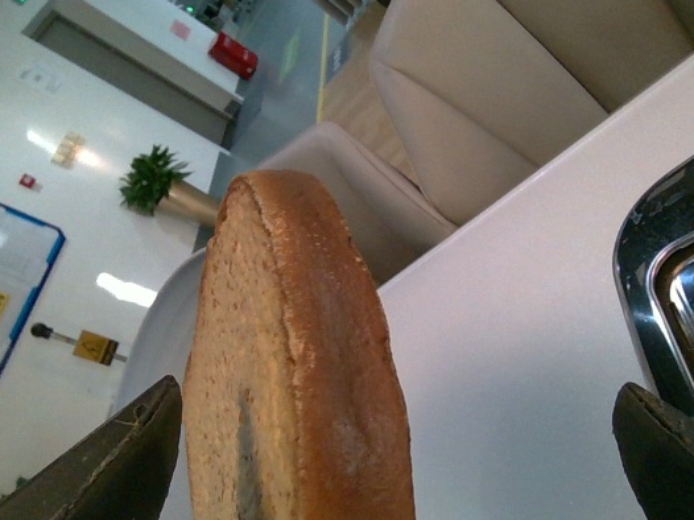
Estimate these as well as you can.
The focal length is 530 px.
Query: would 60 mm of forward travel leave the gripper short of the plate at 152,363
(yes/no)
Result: yes
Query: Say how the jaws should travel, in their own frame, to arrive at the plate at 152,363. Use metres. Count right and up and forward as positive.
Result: -0.114, -0.106, 0.140
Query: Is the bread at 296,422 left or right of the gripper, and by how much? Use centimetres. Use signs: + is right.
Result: -1.6
